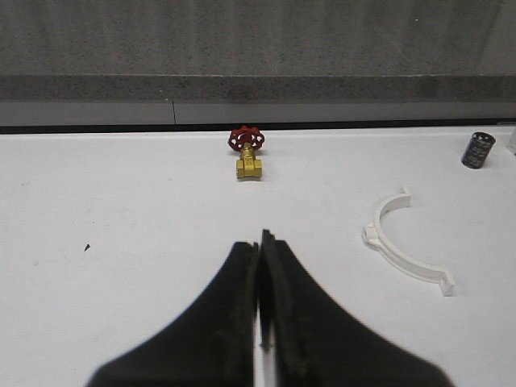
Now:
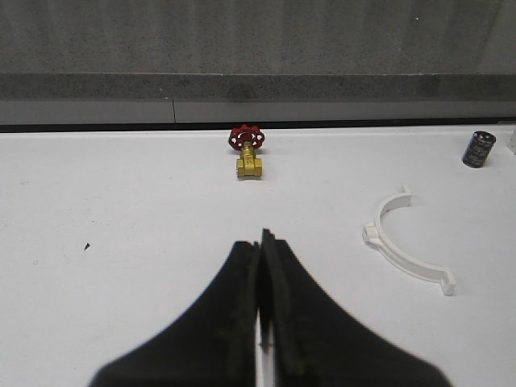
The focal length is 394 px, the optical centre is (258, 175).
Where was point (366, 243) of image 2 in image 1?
[365, 243]
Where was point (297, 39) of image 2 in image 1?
[296, 40]
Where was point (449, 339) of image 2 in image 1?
[448, 340]
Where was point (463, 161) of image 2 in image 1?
[463, 162]
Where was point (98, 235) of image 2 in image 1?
[98, 236]
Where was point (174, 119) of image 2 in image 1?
[174, 121]
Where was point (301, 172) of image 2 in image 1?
[300, 173]
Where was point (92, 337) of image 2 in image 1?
[92, 338]
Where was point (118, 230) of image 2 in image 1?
[119, 231]
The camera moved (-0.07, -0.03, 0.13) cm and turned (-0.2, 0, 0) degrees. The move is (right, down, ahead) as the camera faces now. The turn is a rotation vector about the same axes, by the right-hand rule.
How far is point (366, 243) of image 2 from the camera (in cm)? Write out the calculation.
In image 1: (365, 243)
Lens distortion: small
With the camera's turn undone = (365, 243) rotated by (0.2, 0, 0) degrees = (365, 242)
Shift in x = 365 - 366 = -1 px, too small to triangulate
Depth by eye: about 45.7 cm
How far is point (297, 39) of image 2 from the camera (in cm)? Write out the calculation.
In image 1: (296, 40)
Lens distortion: small
With the camera's turn undone = (296, 40) rotated by (0.2, 0, 0) degrees = (296, 38)
Shift in x = 296 - 297 = -1 px, too small to triangulate
Depth by eye: about 67.1 cm
